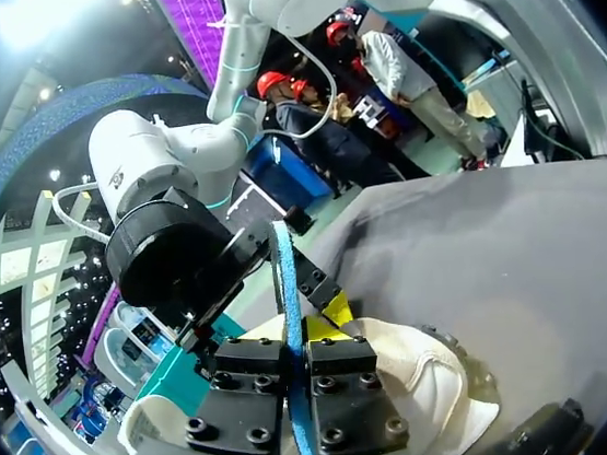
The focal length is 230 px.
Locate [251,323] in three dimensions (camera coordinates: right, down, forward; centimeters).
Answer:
(-17.5, 31.7, 71.1)

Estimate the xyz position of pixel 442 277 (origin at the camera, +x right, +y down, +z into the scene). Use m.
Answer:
(0.158, 0.056, 0.226)

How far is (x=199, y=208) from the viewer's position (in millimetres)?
171

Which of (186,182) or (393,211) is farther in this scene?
(393,211)

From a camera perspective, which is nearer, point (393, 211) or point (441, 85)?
point (393, 211)

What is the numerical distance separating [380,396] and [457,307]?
0.565ft

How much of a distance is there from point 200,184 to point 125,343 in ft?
19.624

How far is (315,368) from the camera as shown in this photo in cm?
7.2

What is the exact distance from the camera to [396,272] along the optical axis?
312 mm

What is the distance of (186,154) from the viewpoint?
0.249 meters

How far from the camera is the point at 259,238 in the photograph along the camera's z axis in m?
0.156

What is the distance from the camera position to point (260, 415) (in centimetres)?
5.1

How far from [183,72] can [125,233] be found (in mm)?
5870

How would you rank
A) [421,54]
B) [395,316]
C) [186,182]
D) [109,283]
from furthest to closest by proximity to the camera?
[109,283] → [421,54] → [395,316] → [186,182]

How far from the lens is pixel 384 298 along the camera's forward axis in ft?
0.949

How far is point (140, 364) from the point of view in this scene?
12.197ft

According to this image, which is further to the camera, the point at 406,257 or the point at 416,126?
the point at 416,126

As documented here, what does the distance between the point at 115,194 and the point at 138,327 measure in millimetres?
5674

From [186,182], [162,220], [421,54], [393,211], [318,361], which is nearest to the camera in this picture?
[318,361]

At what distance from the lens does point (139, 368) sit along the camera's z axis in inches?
144.60

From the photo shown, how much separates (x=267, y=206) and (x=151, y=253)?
600.0 cm

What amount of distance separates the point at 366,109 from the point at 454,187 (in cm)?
496.9

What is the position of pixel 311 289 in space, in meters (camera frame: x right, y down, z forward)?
(0.005, 0.041, 0.150)
